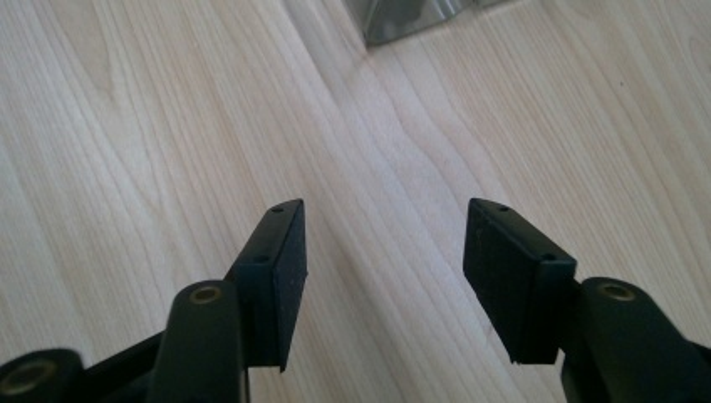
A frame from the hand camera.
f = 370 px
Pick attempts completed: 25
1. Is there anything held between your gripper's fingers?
No, nothing is held.
2. What's the depth of the surface at x=155, y=210 in this frame? Report lengths in centimeters. Answer in a sentence.
Measured from the camera, the surface at x=155, y=210 is 14cm away.
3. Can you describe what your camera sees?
Two black gripper fingers are spread apart over a pale wood-grain surface, with part of a shiny grey object at the top edge.
4. How far does the camera sit from the point at x=411, y=19? Report lengths in centimeters. Answer in a sentence.
Relative to the camera, the point at x=411, y=19 sits at a depth of 17cm.
5. I'm trying to tell which is farther from the camera, the surface at x=614, y=259 or the surface at x=321, y=329. Answer in a sentence.
In this photo, of the surface at x=614, y=259 and the surface at x=321, y=329, the more distant one is the surface at x=614, y=259.
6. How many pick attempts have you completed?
I have completed 25 pick attempts.
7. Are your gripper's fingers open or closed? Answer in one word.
Open
